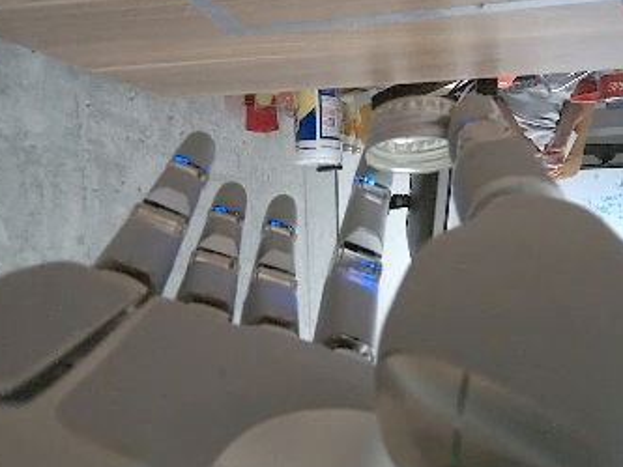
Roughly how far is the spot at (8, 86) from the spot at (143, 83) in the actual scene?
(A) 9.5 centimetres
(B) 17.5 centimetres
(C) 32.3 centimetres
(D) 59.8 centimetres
B
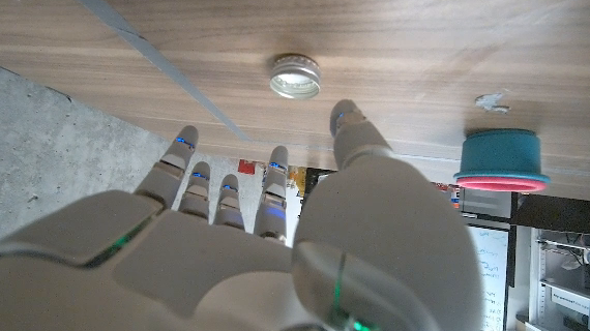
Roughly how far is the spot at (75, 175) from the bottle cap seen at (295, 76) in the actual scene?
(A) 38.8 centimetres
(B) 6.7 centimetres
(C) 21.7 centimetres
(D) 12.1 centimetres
A
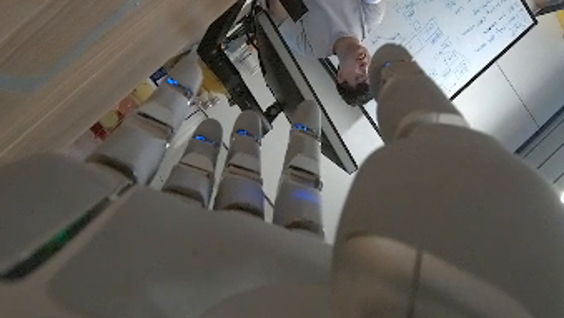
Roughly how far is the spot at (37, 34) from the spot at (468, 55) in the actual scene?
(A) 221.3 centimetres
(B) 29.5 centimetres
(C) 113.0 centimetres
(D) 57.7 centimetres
A
